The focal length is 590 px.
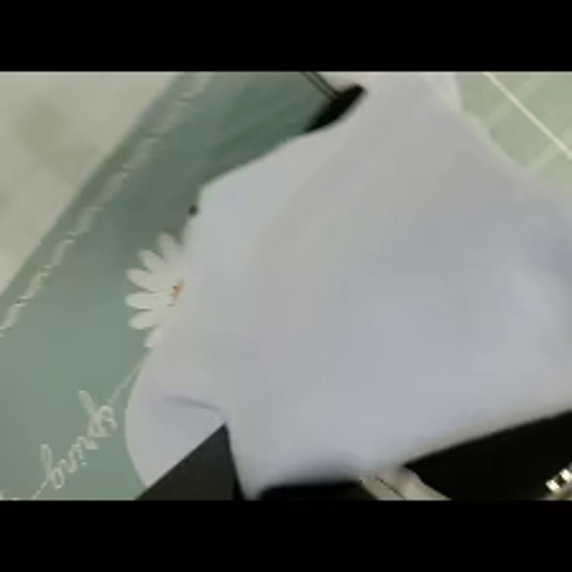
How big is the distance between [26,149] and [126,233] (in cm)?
11.3

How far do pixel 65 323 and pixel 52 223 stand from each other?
0.088 m

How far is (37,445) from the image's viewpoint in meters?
0.546

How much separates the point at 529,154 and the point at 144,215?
31.1 cm

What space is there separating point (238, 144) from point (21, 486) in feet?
1.224

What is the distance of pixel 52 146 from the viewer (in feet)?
1.645

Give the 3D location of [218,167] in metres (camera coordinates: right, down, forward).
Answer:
(-0.025, -0.125, 0.483)

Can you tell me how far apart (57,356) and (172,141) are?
0.216 m

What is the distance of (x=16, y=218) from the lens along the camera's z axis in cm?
51.7

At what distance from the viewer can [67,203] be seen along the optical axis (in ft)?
1.669

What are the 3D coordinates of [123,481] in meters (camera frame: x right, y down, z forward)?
(-0.113, 0.149, 0.534)

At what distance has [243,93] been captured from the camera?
47.2 centimetres

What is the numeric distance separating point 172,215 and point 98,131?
0.307 ft

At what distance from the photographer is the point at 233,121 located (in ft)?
1.562

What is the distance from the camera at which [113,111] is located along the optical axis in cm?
48.8

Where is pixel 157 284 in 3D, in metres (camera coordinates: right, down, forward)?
(-0.079, -0.029, 0.505)

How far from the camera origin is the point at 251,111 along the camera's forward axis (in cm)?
47.3

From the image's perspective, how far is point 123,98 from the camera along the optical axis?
1.591 feet
